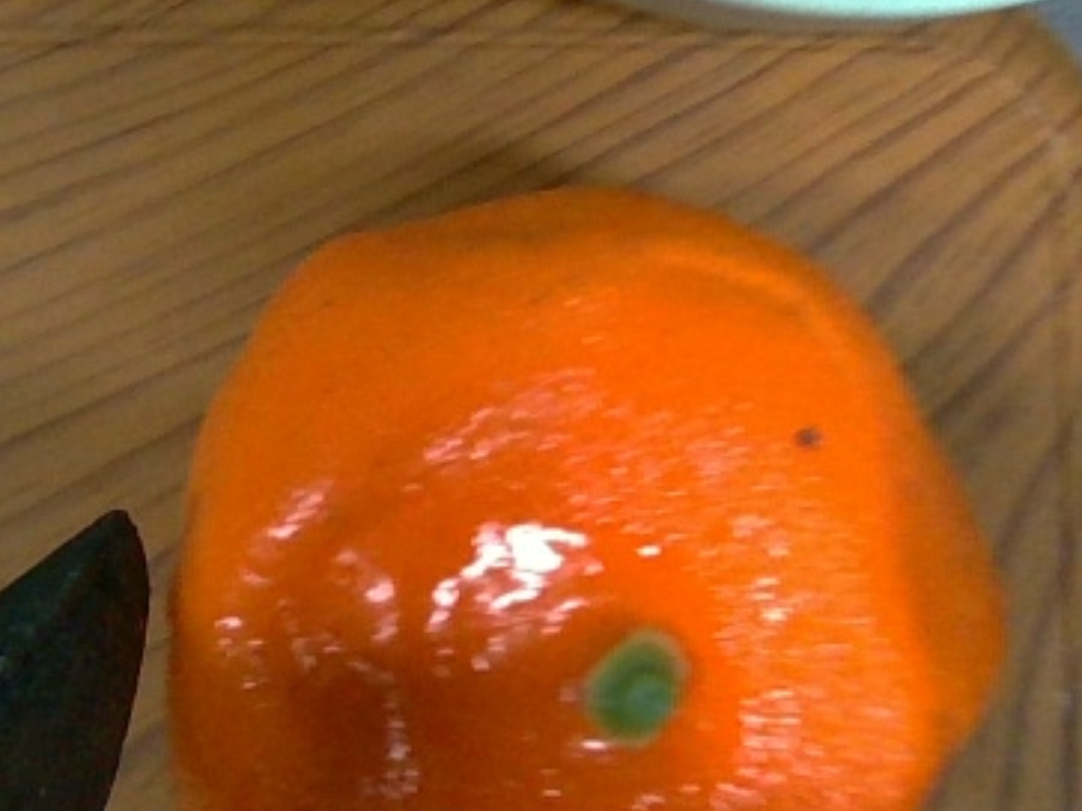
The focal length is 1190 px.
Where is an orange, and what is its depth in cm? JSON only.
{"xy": [588, 612], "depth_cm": 8.1}
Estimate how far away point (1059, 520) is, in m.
0.146
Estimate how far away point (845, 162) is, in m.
0.145
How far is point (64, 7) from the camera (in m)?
0.137
